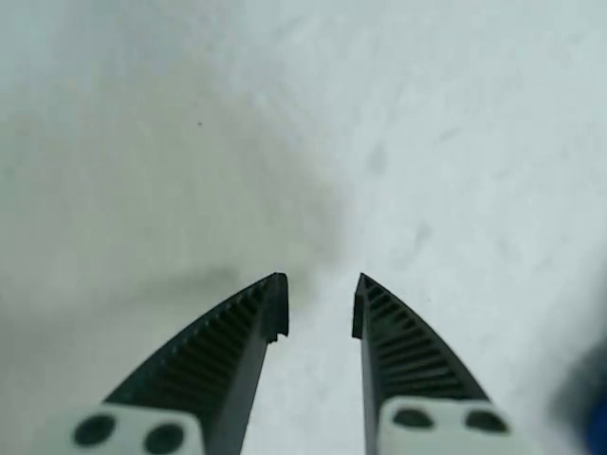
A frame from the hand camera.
the spot at (x=46, y=73) distance to camera (centimetres)	12.6
the spot at (x=182, y=325) to the spot at (x=291, y=398) straight line (centimetres)	4.2
the spot at (x=302, y=354) depth value (centimetres)	13.9
depth of the spot at (x=291, y=398) (centimetres)	13.9
depth to the spot at (x=460, y=311) (centimetres)	14.7
